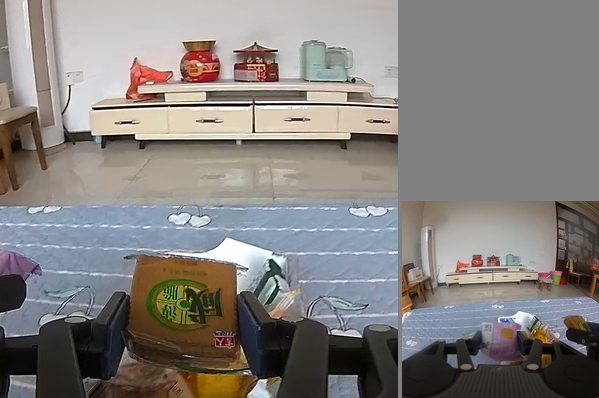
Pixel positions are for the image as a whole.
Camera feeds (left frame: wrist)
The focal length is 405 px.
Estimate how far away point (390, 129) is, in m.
2.370
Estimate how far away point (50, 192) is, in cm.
208.3
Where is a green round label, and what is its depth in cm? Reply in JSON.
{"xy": [184, 312], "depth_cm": 11.8}
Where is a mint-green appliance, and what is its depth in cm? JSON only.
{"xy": [319, 60], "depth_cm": 235.6}
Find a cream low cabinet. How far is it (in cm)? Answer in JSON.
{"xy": [254, 117], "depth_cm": 246.4}
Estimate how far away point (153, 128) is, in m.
2.595
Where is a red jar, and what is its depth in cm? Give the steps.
Position in the image: (200, 60)
Edge pixels: (180, 62), (219, 60)
Span in the image = sqrt((219 - 180)**2 + (62 - 60)**2) = 39 px
True span ~ 25.0 cm
Depth = focal length * true span / span in the image = 405 * 25.0 / 39 = 259.6 cm
